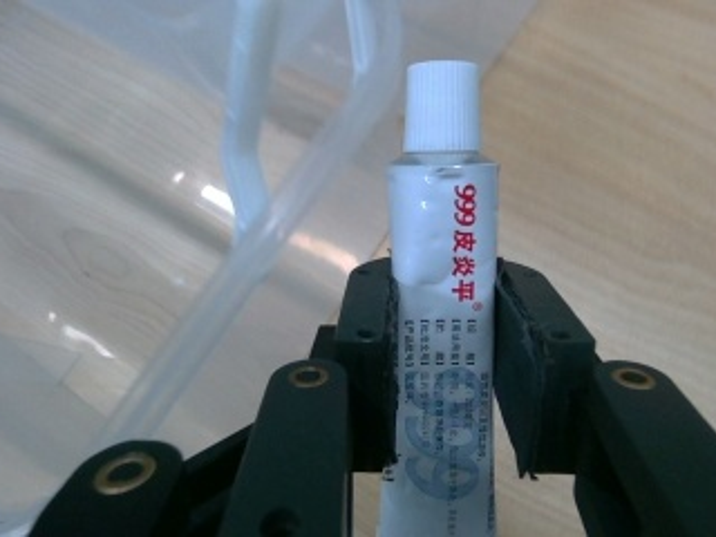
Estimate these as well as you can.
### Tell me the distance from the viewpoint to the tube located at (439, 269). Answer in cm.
about 8.8 cm

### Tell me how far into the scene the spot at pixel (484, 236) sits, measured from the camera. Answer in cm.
about 8.7 cm

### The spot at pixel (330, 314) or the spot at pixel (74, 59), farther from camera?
the spot at pixel (74, 59)

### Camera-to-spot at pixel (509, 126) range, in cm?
about 24.1 cm

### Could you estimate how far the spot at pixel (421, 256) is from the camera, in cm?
about 8.8 cm

